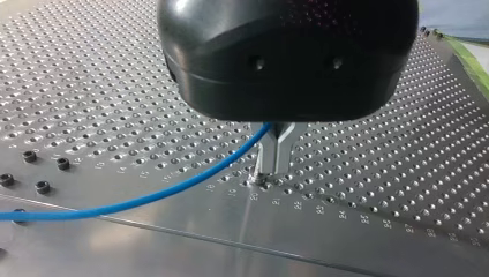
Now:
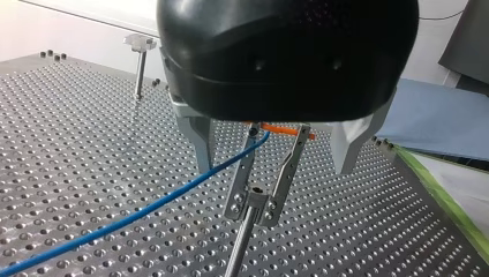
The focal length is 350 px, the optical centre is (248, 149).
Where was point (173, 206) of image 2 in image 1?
hidden
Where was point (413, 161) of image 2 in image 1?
[462, 50]
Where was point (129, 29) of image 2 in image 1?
out of view
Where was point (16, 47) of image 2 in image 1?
out of view
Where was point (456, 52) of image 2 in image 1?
out of view
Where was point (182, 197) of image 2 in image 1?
hidden
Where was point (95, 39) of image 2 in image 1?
out of view
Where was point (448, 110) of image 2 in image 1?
out of view
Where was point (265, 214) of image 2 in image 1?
hidden
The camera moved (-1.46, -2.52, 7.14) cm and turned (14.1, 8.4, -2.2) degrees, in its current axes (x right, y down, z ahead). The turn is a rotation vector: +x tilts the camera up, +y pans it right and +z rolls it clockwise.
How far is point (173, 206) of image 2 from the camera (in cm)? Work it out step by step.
Match in image 1: hidden, so can't triangulate
Depth by eye: about 37.6 cm
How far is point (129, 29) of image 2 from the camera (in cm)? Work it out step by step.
Match in image 1: out of view, so can't triangulate
Depth by eye: about 122.7 cm
